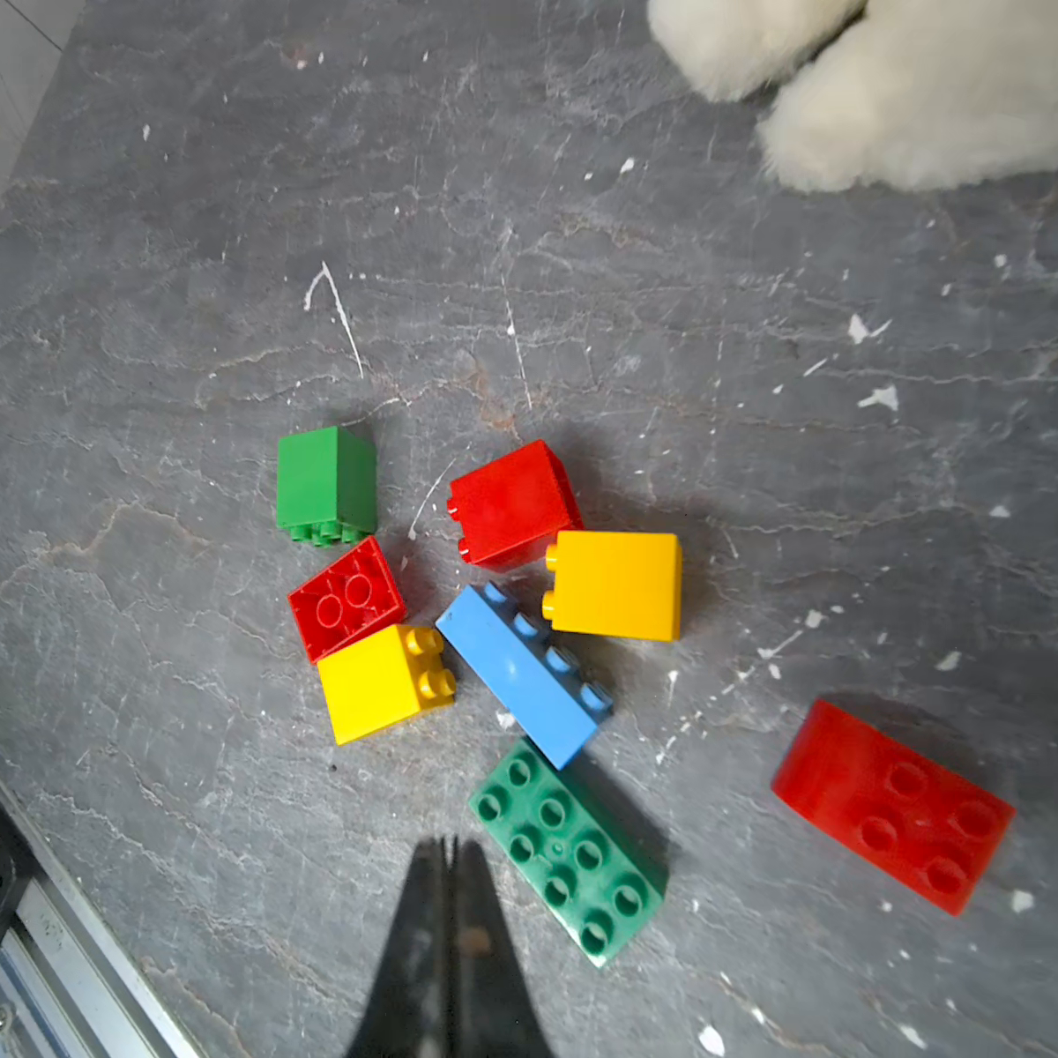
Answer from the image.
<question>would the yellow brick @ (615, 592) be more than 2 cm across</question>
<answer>yes</answer>
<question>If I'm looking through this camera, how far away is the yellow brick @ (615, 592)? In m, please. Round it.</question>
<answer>It's 0.19 m away.</answer>
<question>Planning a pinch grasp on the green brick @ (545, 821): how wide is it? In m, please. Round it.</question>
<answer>Something like 0.03 m.</answer>
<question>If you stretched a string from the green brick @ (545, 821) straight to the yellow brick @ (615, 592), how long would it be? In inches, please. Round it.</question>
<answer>I'd say 3 in.</answer>
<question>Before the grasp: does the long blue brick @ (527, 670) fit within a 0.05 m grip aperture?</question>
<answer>yes</answer>
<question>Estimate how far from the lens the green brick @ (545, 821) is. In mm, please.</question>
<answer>Maybe 199 mm.</answer>
